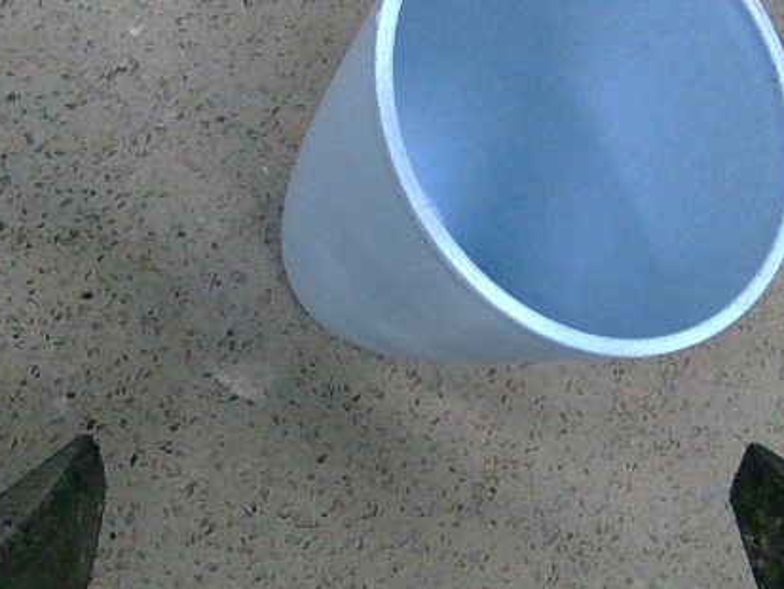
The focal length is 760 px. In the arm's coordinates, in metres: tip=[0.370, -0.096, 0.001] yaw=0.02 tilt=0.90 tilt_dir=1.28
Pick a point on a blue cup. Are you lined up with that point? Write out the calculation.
Blue cup: at (593, 113)
Going straight down, the gripper lands at: (225, 527)
Error right in the picture ~ 0.056 m
Error up in the picture ~ 0.086 m
Picture right, in the arm's axes = (cos(yaw), sin(yaw)) = (cos(0.02), sin(0.02)) = (1.000, 0.020)
Picture up, in the arm's axes = (-sin(yaw), cos(yaw)) = (-0.020, 1.000)
Move = error right * picture right + error up * picture up = 0.056 * (1.000, 0.020) + 0.086 * (-0.020, 1.000) = (0.054, 0.087) m
New position = tip + move = (0.370, -0.096) + (0.054, 0.087) = (0.424, -0.009) m
Length of the move = sqrt(0.054**2 + 0.087**2) = 0.102 m
Lined up (within 0.02 m)? 0.102 >= 0.02, so no
